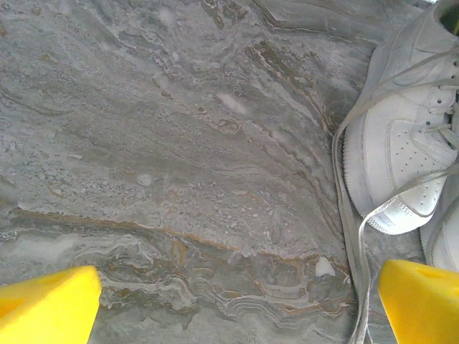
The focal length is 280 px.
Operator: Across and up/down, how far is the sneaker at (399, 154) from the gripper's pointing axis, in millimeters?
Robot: 155 mm right, 27 mm down
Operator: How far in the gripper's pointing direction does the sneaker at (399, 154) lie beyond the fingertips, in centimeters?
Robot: about 18.0 cm
